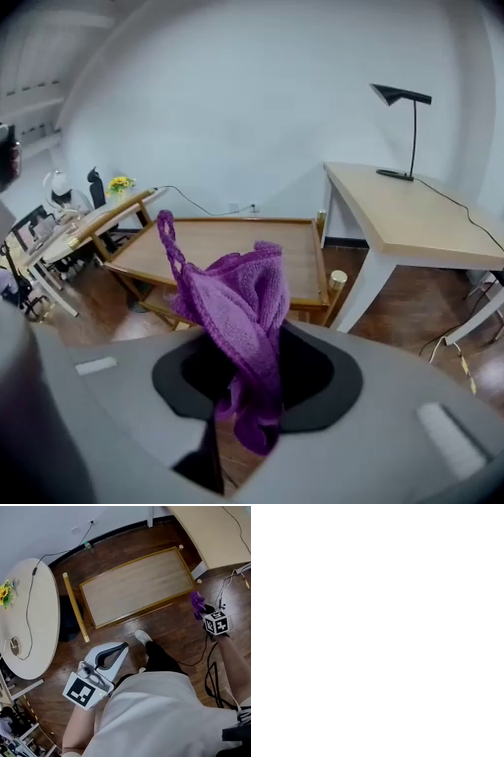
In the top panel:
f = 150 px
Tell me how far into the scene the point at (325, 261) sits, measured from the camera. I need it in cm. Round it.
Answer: 112 centimeters.
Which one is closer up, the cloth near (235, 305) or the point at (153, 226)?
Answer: The cloth near (235, 305).
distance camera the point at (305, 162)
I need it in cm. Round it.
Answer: 89 centimeters.
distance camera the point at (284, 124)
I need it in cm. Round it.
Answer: 77 centimeters.
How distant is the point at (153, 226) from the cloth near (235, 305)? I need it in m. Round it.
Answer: 0.61 meters.
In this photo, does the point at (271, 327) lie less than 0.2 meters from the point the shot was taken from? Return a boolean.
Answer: True
